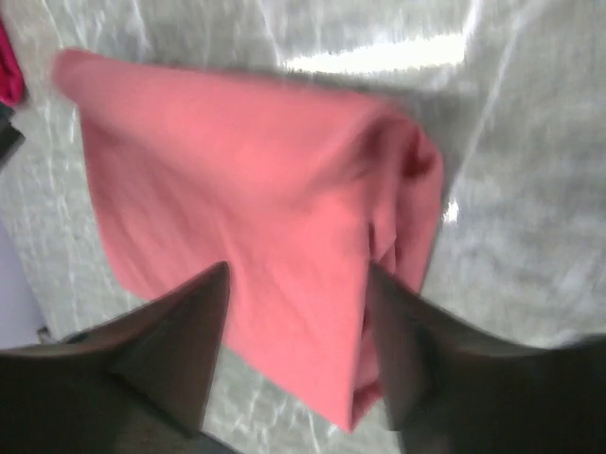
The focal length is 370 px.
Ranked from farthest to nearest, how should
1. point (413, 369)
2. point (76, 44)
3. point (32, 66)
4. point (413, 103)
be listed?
point (32, 66), point (76, 44), point (413, 103), point (413, 369)

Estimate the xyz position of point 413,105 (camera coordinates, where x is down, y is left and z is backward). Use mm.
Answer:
(-62, -53, -191)

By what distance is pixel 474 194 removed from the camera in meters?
0.190

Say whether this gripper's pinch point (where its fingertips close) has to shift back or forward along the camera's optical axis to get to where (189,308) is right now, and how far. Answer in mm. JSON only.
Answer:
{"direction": "back", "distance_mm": 51}

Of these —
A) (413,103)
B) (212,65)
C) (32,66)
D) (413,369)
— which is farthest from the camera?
(32,66)

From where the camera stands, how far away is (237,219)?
0.263m

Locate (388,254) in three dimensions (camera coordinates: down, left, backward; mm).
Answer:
(16, -43, -203)

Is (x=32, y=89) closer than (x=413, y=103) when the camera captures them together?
No

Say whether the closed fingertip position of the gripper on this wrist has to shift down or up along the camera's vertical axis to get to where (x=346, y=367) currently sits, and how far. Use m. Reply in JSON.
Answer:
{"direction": "down", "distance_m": 0.075}

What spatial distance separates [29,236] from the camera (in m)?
0.560

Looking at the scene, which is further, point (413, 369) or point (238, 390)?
point (238, 390)

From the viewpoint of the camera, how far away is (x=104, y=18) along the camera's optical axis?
11.59 inches

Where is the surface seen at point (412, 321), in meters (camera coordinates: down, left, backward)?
(0.022, -0.024, -0.087)

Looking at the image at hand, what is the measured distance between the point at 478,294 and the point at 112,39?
33.0 centimetres

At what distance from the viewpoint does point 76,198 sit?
0.430 metres

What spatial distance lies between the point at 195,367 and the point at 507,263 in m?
0.163

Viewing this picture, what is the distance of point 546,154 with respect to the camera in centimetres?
16.7

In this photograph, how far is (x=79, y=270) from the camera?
50.1 centimetres

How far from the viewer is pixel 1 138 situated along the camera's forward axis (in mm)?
265

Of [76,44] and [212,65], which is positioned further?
[76,44]

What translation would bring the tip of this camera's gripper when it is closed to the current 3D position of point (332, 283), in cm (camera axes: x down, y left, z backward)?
(1.6, -1.9, -7.5)

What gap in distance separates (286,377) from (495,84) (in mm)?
240

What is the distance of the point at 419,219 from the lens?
200mm

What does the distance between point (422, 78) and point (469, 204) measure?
6.9cm

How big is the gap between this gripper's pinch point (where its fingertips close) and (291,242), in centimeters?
8.7

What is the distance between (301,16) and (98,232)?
1.097 feet

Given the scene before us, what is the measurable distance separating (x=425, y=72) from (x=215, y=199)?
0.527 feet
